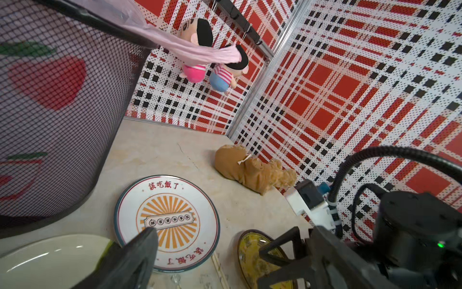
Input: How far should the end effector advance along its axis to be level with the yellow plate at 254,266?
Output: About 13.2 centimeters
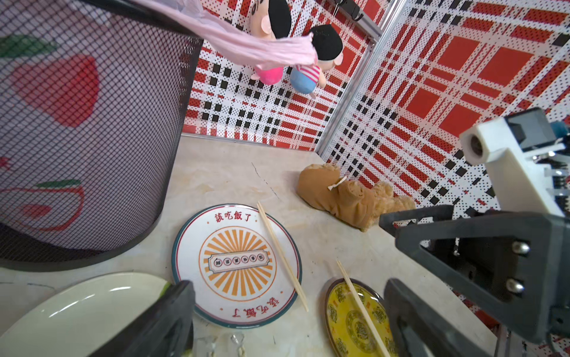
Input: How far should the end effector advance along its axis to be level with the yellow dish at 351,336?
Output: About 10.8 centimeters
